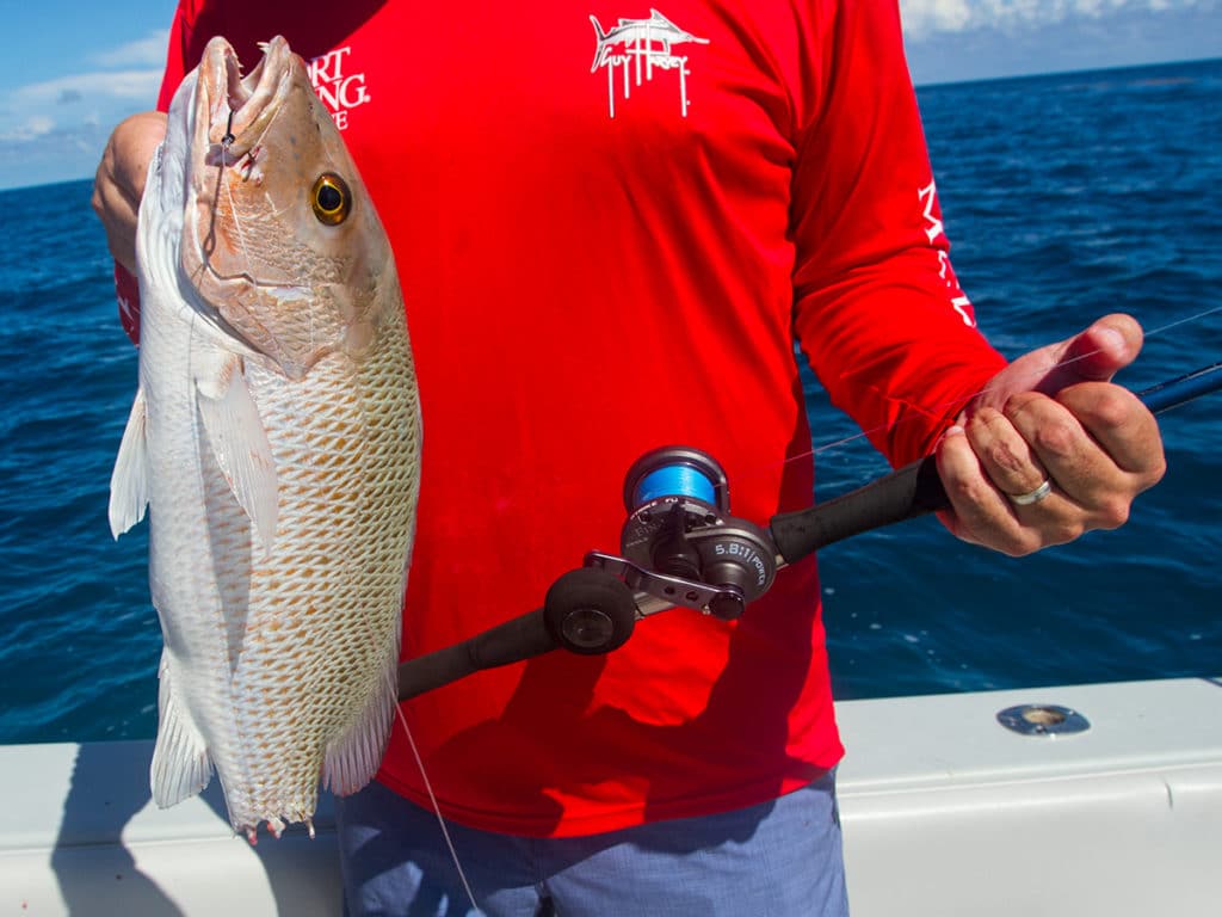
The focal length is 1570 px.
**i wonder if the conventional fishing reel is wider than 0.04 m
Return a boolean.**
True

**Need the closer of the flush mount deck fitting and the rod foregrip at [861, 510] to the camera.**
rod foregrip

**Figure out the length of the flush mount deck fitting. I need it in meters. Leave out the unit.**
0.073

